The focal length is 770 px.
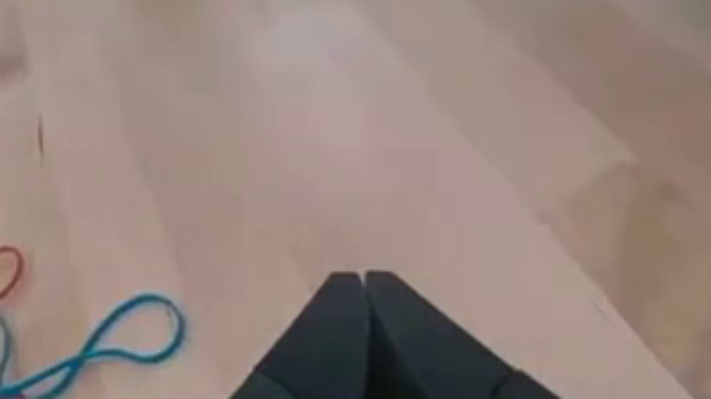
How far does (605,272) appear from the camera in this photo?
0.29 metres

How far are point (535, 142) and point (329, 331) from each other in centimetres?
26.3

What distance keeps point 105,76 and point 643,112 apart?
0.29m

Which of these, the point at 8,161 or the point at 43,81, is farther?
the point at 43,81

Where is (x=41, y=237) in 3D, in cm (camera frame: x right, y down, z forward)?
(-15.9, 1.9, 37.3)

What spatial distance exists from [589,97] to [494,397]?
0.29 m

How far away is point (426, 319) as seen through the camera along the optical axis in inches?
3.56

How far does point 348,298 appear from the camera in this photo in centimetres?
9.6

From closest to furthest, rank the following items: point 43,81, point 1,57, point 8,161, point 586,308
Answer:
point 586,308 < point 8,161 < point 43,81 < point 1,57

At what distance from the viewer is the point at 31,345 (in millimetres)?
331

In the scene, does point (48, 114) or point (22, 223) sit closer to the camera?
point (22, 223)

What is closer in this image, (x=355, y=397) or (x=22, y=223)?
(x=355, y=397)

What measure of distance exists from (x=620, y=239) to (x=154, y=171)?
220 millimetres

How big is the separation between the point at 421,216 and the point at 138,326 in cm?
13.0

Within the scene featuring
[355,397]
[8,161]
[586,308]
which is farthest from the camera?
[8,161]

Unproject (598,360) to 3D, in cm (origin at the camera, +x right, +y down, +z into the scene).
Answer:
(8.2, 5.4, 26.9)

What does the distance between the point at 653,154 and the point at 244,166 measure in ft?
0.59

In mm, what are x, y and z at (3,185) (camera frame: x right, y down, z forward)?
(-195, -8, 406)

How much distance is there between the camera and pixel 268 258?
1.082 feet

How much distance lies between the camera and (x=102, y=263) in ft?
1.16

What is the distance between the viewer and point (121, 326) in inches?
12.82

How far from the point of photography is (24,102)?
17.68 inches

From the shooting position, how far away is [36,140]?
1.389ft
